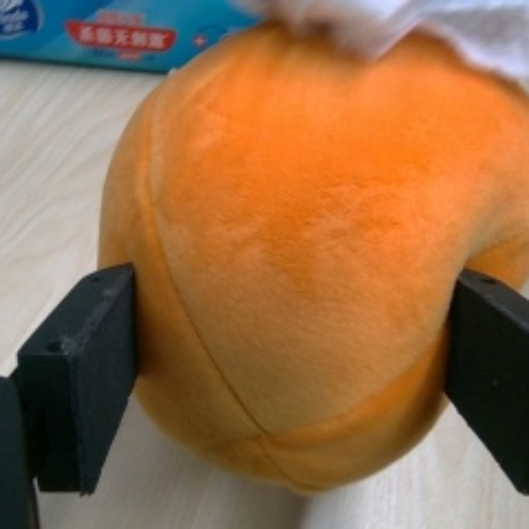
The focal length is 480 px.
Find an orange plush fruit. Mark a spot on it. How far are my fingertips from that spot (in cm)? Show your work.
Where the fingertips would meet: at (283, 296), depth ≈ 11.4 cm
Orange plush fruit: at (327, 243), depth ≈ 7.3 cm
Forward = object depth - fingertip depth = 7.3 - 11.4 = -4.1 cm
Right of the fingertips ≈ 0.3 cm
Down from the fingertips ≈ -1.1 cm
Total distance = √(forward² + right² + down²) = √((-4.1)² + 0.3² + (-1.1)²) = 4.3 cm
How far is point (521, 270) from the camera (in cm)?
10.4
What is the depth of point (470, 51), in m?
0.091
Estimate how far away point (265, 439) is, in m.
0.083
